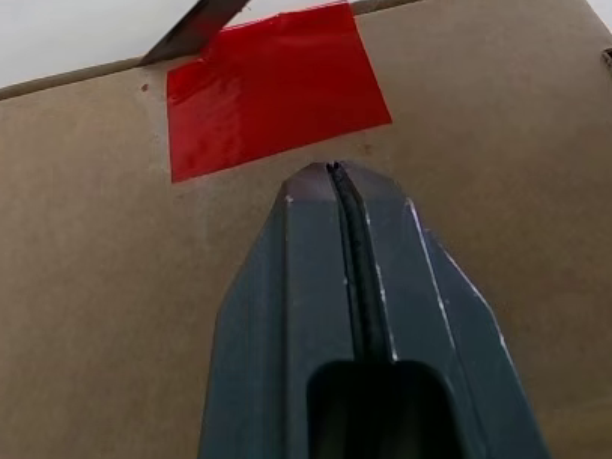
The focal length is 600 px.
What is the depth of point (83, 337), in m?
0.096
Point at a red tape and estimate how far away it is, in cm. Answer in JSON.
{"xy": [277, 83], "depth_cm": 12.5}
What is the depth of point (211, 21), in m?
0.135
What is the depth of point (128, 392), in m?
0.089
